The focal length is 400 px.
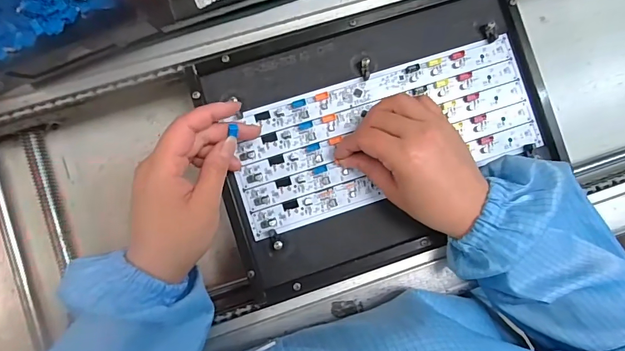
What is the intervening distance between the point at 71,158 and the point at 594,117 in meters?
0.65

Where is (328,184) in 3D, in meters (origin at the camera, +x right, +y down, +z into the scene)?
(0.016, 0.009, 0.383)

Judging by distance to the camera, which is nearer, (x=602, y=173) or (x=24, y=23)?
(x=24, y=23)

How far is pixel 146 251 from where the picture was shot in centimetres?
31.1

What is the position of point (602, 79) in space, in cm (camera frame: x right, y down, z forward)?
(37.9, -12.5, 48.8)

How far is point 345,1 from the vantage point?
0.37 m

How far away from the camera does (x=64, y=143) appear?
49.2 centimetres

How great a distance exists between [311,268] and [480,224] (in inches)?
6.23

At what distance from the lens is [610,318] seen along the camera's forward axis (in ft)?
1.02

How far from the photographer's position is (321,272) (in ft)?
1.25

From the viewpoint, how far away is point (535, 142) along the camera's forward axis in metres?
0.38

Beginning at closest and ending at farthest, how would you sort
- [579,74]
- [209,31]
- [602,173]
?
[209,31], [602,173], [579,74]

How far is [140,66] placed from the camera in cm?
37.9

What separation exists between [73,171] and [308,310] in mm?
325

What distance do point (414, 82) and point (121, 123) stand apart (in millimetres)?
349

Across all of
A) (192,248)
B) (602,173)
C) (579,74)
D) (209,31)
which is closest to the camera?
(192,248)

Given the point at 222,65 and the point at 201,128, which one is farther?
the point at 222,65

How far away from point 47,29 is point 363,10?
10.56 inches

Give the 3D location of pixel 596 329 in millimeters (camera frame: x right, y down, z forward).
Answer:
(232, 126, 314)

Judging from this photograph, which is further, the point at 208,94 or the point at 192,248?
the point at 208,94

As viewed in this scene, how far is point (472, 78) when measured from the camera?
0.38 m

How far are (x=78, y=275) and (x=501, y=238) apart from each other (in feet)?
1.04

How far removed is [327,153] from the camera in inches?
15.01
